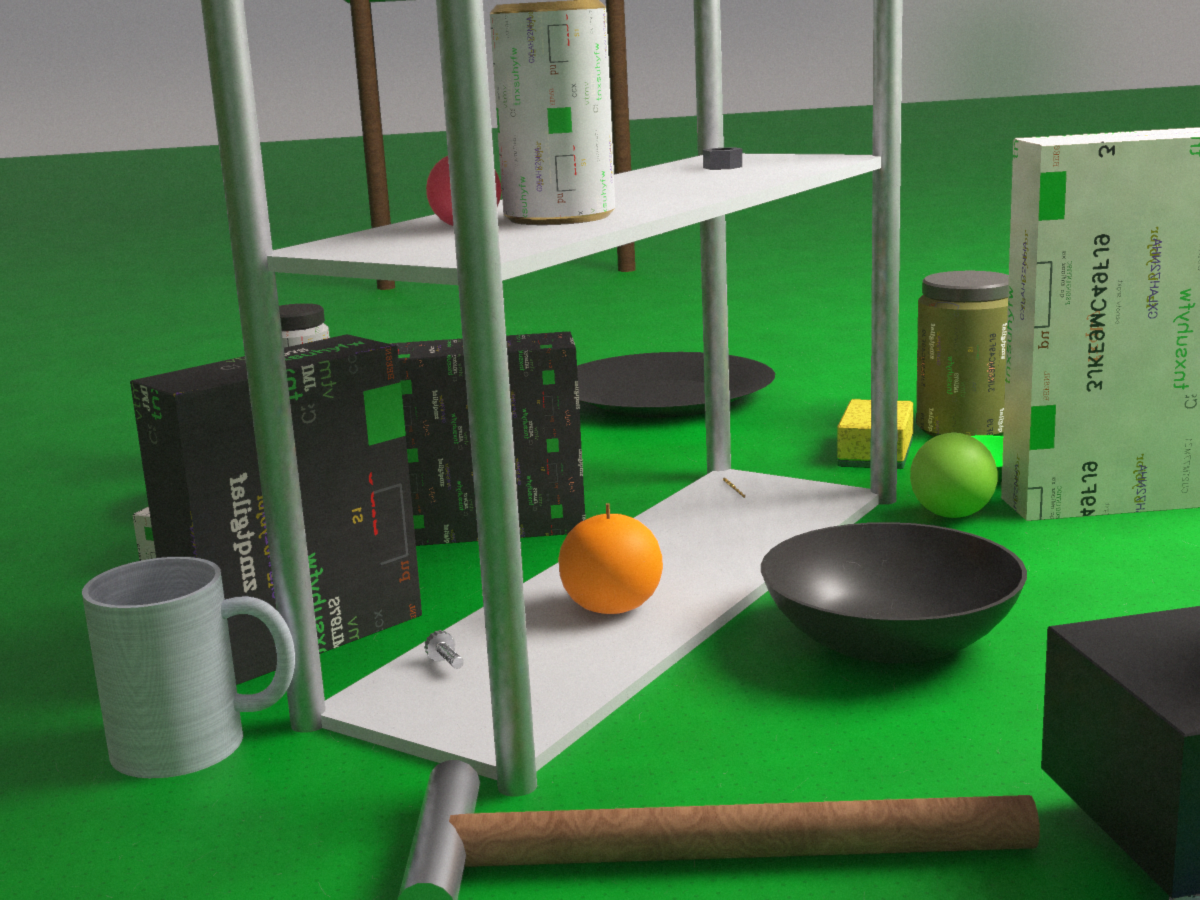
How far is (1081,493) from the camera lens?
1.113 metres

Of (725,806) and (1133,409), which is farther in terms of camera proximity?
(1133,409)

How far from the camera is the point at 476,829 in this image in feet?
2.256

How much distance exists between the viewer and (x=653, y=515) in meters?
1.146

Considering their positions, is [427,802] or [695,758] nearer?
[427,802]

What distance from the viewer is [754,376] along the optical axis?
152.5 cm

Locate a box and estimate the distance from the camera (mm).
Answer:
[334, 481], 926 mm

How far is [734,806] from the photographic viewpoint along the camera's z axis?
0.692m

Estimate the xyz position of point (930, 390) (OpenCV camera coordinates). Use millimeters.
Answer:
(305, -55, 1326)

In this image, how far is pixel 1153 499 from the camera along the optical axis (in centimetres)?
111.9

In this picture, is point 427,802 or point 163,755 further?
point 163,755

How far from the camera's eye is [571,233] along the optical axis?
2.582 feet

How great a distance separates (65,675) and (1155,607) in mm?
716

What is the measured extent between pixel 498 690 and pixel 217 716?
0.176 meters

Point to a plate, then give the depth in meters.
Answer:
[662, 383], 1.566 meters

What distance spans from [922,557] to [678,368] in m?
0.655

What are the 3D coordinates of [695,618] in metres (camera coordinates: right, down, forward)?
(0.063, 0.111, 0.949)

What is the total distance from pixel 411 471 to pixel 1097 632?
575 mm

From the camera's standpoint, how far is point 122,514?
124.0 centimetres
